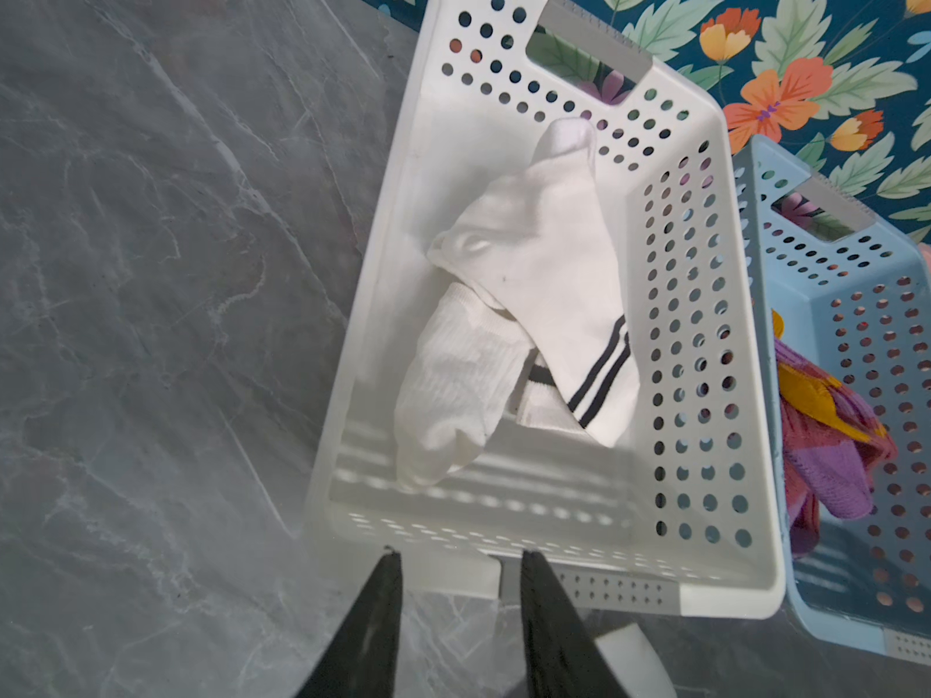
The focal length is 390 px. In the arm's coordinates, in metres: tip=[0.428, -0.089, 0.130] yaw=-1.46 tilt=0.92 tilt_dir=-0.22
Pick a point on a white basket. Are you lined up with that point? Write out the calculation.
White basket: at (624, 515)
Where the gripper would land if lowered vertically: (378, 545)
Gap right in the image: about 0.152 m
Gap up in the image: about 0.012 m
Image right, in the arm's axes = (cos(yaw), sin(yaw)) = (cos(-1.46), sin(-1.46)) = (0.111, -0.994)
Image up, in the arm's axes = (-sin(yaw), cos(yaw)) = (0.994, 0.111)
Move = gap right * image right + gap up * image up = 0.152 * (0.111, -0.994) + 0.012 * (0.994, 0.111) = (0.029, -0.150) m
Target = tip + move = (0.428, -0.089) + (0.029, -0.150) = (0.457, -0.239) m
Length of the move = sqrt(0.029^2 + (-0.150)^2) = 0.153 m
Lined up (within 0.02 m)? 0.153 >= 0.02, so no
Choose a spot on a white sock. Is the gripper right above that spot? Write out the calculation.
White sock: at (473, 347)
Where the gripper would land if lowered vertically: (378, 545)
Gap right in the image: about 0.035 m
Gap up in the image: about 0.090 m
Image right, in the arm's axes = (cos(yaw), sin(yaw)) = (cos(-1.46), sin(-1.46)) = (0.111, -0.994)
Image up, in the arm's axes = (-sin(yaw), cos(yaw)) = (0.994, 0.111)
Move = gap right * image right + gap up * image up = 0.035 * (0.111, -0.994) + 0.090 * (0.994, 0.111) = (0.093, -0.025) m
Target = tip + move = (0.428, -0.089) + (0.093, -0.025) = (0.521, -0.114) m
Length of the move = sqrt(0.093^2 + (-0.025)^2) = 0.096 m
Lined up (within 0.02 m)? 0.096 >= 0.02, so no
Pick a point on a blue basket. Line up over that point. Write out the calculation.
Blue basket: at (903, 587)
Where the gripper would land if lowered vertically: (378, 545)
Gap right in the image: about 0.372 m
Gap up in the image: about -0.034 m
Image right, in the arm's axes = (cos(yaw), sin(yaw)) = (cos(-1.46), sin(-1.46)) = (0.111, -0.994)
Image up, in the arm's axes = (-sin(yaw), cos(yaw)) = (0.994, 0.111)
Move = gap right * image right + gap up * image up = 0.372 * (0.111, -0.994) + (-0.034) * (0.994, 0.111) = (0.007, -0.374) m
Target = tip + move = (0.428, -0.089) + (0.007, -0.374) = (0.435, -0.463) m
Length of the move = sqrt(0.007^2 + (-0.374)^2) = 0.374 m
Lined up to begin with (within 0.02 m)? 0.374 >= 0.02, so no
